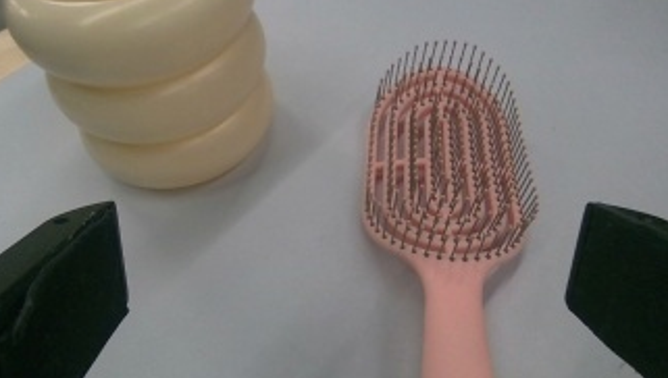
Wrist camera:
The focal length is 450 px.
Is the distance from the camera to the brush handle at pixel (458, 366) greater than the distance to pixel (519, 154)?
Nope
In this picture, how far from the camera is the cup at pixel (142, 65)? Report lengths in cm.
16.8 centimetres.
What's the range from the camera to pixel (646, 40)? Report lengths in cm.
The camera is 29.1 centimetres from pixel (646, 40).
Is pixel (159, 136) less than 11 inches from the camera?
Yep
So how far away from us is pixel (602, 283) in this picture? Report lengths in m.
Close to 0.090 metres.
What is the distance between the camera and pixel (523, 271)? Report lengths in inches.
7.8 inches.
